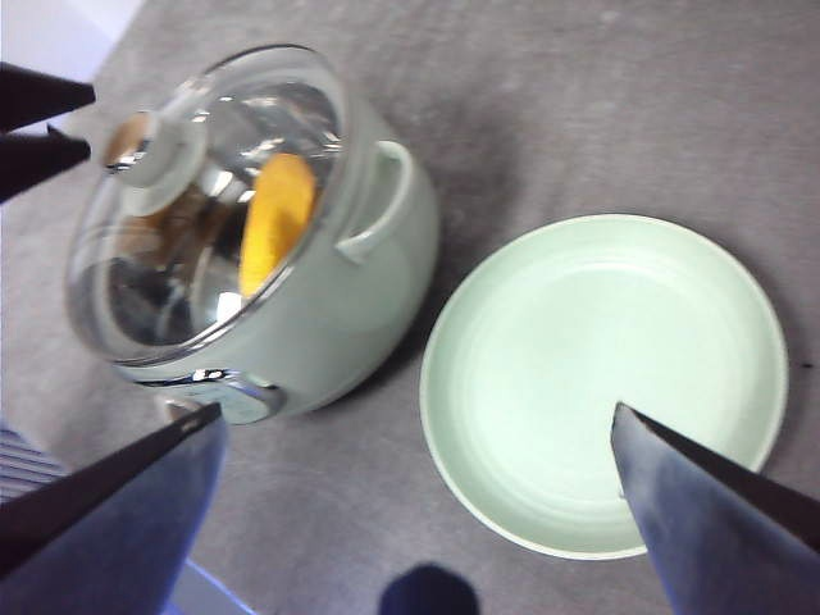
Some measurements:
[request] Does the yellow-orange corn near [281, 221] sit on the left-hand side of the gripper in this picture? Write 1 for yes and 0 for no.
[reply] 1
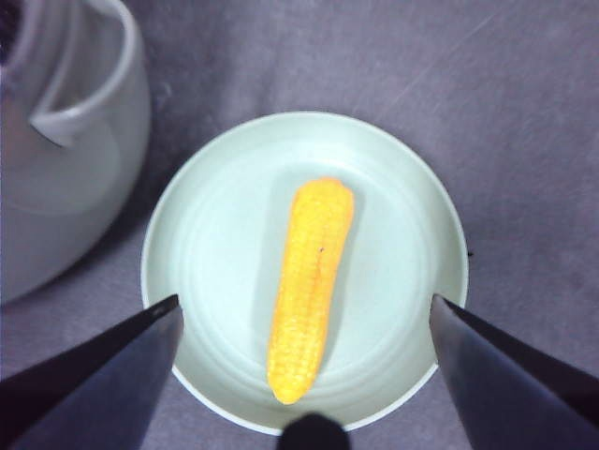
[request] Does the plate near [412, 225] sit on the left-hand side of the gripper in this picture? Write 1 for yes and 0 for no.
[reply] 0
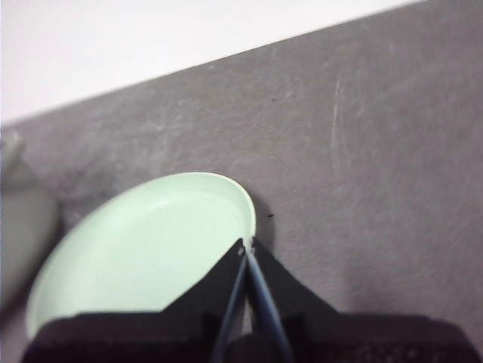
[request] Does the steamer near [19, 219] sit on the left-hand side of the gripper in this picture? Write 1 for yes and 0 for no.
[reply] 1
